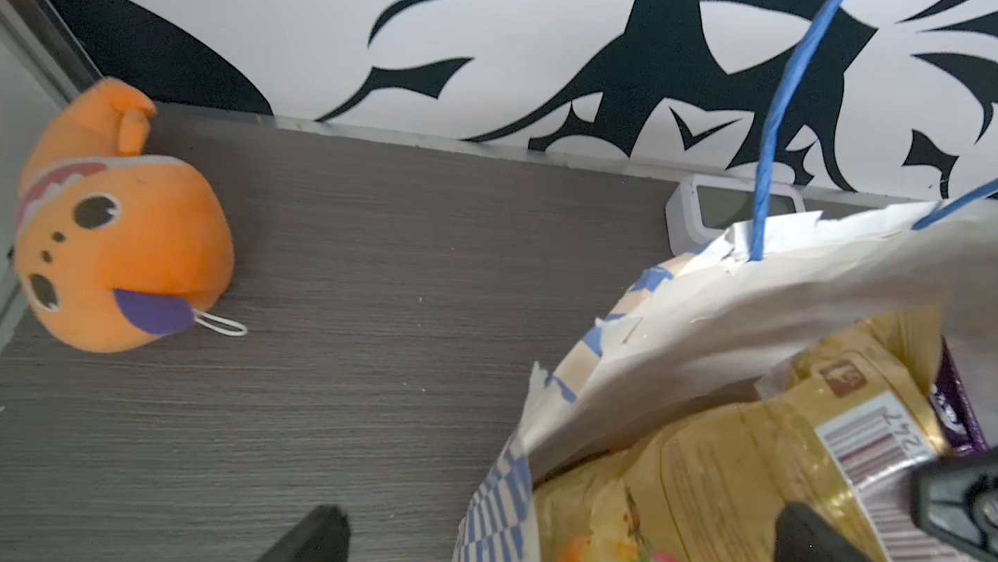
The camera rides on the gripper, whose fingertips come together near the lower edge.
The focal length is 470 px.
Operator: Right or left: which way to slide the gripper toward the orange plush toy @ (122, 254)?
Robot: Left.
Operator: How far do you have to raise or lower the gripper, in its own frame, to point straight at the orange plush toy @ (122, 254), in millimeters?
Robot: 30 mm down.
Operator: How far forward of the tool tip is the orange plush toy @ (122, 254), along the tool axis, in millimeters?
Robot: 190 mm.
